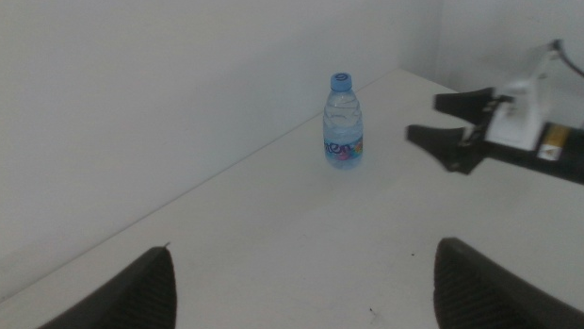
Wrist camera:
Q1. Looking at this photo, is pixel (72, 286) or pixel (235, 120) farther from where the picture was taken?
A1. Pixel (235, 120).

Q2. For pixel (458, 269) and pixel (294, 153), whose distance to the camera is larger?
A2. Pixel (294, 153).

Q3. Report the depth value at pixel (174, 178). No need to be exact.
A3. About 28 inches.

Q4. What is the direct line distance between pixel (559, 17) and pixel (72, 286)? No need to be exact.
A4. About 36 inches.

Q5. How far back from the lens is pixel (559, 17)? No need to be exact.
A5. About 30 inches.

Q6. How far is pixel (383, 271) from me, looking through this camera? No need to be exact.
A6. About 23 inches.

